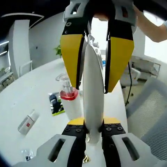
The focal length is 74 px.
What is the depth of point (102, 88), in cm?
6.4
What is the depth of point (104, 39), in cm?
186.6
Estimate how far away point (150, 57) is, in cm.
169.1
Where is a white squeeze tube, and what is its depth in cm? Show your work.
Location: (93, 87)
Edges: (83, 93), (103, 93)
Size in the image = 103 - 83 = 20 px
True size ≈ 1.8 cm
Depth = focal length · true size / size in the image = 74 · 1.8 / 20 = 6.7 cm
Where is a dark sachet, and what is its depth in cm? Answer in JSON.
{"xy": [55, 102], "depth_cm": 29.7}
